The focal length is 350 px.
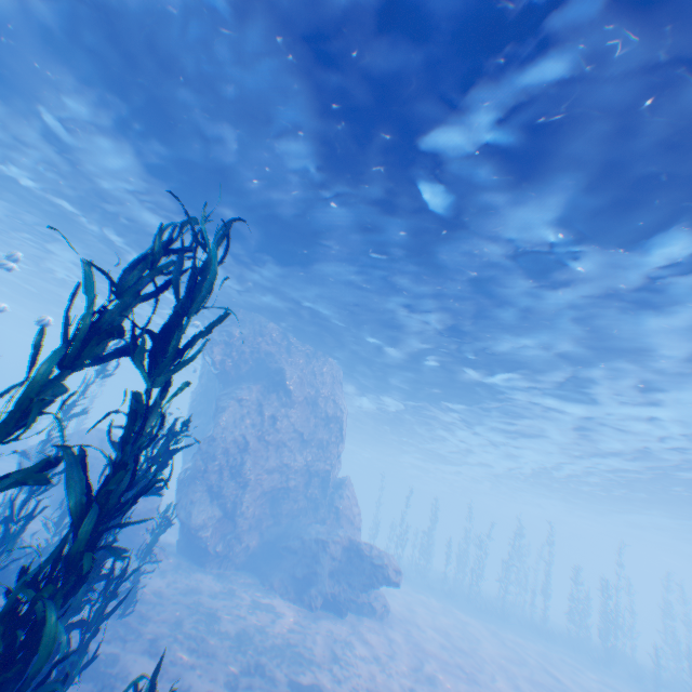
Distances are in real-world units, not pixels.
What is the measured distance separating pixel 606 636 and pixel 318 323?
97.8 ft

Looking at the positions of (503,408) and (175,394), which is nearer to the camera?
(175,394)

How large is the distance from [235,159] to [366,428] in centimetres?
3556

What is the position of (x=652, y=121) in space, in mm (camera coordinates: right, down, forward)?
(5793, -4240, 6539)

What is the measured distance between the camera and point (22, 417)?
3.61m

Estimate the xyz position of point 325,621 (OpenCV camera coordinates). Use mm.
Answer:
(-828, 11395, 14328)

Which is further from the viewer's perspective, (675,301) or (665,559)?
(665,559)

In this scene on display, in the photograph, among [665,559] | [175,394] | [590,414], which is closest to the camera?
[175,394]

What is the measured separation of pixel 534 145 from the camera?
7.57 metres

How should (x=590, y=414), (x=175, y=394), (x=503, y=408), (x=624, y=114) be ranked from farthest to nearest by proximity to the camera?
(x=503, y=408)
(x=590, y=414)
(x=624, y=114)
(x=175, y=394)

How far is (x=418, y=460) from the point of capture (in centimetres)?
5028

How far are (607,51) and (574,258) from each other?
5200 mm

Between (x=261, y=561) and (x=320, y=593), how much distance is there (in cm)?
389

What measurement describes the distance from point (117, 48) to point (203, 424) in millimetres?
19672

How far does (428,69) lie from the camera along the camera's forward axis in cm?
694

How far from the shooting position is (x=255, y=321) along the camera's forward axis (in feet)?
67.4

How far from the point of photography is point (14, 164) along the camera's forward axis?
48.5ft

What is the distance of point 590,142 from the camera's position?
23.5 feet

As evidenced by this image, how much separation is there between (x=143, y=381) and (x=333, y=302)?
231 ft

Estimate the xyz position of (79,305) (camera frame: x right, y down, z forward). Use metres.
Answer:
(-25.25, -3.84, 32.78)

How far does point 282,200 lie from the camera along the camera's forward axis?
11562 mm

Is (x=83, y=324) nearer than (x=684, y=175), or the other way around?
(x=83, y=324)

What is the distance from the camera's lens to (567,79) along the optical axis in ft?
20.9
